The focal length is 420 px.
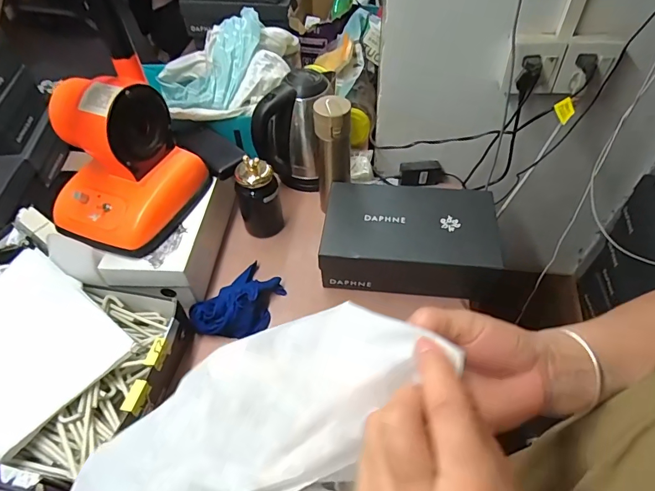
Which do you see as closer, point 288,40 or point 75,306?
point 75,306

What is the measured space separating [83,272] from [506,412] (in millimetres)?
626

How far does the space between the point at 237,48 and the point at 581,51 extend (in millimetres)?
619

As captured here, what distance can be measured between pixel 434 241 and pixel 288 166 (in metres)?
0.353

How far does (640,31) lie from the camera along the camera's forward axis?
2.051 feet

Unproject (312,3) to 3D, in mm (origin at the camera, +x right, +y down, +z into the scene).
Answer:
(-41, -690, 1211)

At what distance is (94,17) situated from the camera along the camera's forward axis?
0.576 meters

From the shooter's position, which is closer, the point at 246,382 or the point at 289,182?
the point at 246,382

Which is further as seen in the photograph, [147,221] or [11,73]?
[11,73]

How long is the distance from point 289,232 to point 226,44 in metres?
0.392

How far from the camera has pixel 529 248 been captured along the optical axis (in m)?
1.045

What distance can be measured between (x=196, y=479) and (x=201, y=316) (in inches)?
17.10

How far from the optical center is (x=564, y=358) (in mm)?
281

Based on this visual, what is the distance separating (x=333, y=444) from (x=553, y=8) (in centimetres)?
122.0

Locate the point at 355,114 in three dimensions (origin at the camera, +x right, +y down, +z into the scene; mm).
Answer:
(64, -294, 944)

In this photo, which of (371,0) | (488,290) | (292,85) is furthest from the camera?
(371,0)

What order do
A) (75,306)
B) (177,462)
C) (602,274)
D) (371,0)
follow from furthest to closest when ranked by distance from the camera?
1. (371,0)
2. (602,274)
3. (75,306)
4. (177,462)

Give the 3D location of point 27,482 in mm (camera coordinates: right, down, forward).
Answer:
(-306, 243, 435)

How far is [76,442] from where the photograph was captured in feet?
1.791

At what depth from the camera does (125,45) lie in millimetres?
593

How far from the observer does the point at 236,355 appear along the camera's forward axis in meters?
0.323

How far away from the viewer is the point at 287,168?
0.874 meters

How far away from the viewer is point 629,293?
2.850ft
